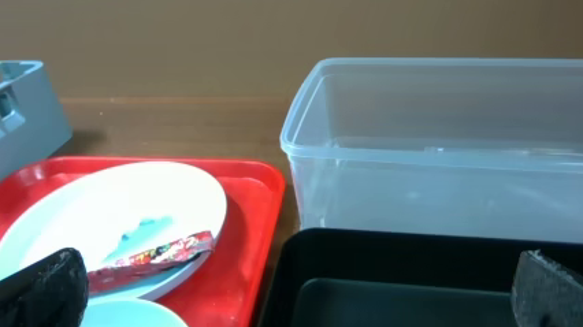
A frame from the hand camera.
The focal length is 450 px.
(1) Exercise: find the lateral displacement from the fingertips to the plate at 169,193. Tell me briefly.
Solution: Around 12.7 cm to the left.
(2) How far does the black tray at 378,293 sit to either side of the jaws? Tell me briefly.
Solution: About 5.5 cm to the right, I think.
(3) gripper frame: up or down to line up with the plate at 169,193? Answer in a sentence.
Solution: It's down.
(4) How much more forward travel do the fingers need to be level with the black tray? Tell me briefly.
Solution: 16.0 cm in the pointing direction.
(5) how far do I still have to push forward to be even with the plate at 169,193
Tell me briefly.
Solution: 28.1 cm.
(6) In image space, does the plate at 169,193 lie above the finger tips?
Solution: Yes.
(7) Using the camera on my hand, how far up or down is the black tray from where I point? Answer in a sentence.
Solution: Move 17.9 cm down.
